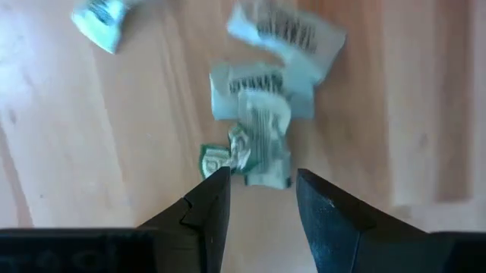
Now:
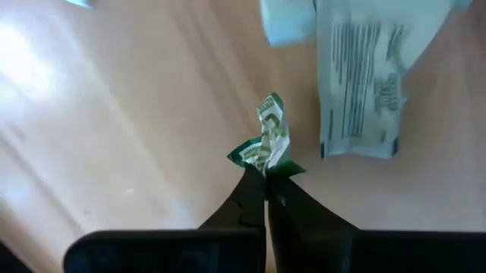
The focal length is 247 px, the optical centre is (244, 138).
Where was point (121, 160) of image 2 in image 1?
[93, 158]
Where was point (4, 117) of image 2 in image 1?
[7, 103]
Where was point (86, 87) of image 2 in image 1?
[88, 100]
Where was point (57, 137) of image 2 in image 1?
[46, 129]
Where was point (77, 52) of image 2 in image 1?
[91, 76]
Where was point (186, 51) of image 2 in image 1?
[167, 96]
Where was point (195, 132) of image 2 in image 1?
[156, 149]
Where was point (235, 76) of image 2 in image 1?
[193, 119]
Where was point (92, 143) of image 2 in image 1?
[74, 140]
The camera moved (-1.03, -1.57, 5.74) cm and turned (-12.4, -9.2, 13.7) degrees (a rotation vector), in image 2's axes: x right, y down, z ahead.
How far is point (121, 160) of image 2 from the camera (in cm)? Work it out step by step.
Match in image 1: (93, 158)
Lens distortion: small
Corrected for the turn = (93, 158) rotated by (12.4, 9.2, -13.7) degrees = (146, 133)
Disparity in y = 133 - 160 = -27 px
Pixels from centre = 133 - 138 = -5 px
Depth = (focal length × move down - pixels from centre × move ahead) / disparity = (247 × (-1.57) - (-5) × 5.74) / (-27) = (-387.79 - (-28.7)) / (-27) = -359.09 / (-27) = 13.3 cm
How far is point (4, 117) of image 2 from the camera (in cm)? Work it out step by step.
Match in image 1: (7, 103)
Lens distortion: small
Corrected for the turn = (7, 103) rotated by (12.4, 9.2, -13.7) degrees = (61, 103)
Disparity in x = 61 - 4 = 57 px
Pixels from centre = 61 - 244 = -183 px
Depth = (focal length × move right - pixels from centre × move ahead) / disparity = (247 × (-1.03) - (-183) × 5.74) / 57 = (-254.41 - (-1050.42)) / 57 = 796.01 / 57 = 14.0 cm
